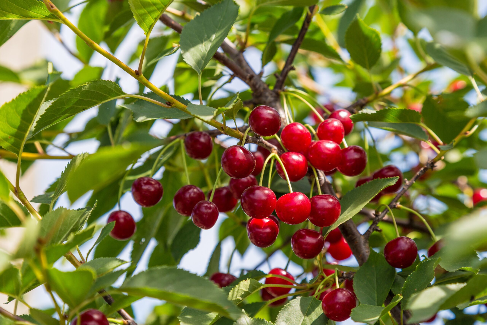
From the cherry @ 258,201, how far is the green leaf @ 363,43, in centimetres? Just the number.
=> 17.3
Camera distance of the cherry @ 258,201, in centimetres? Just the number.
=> 28.3
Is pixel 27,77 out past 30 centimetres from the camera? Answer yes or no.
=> yes
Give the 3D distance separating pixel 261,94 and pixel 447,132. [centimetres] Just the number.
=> 14.3
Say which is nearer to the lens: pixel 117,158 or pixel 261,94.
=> pixel 117,158
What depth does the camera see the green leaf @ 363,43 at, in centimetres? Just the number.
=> 39.2
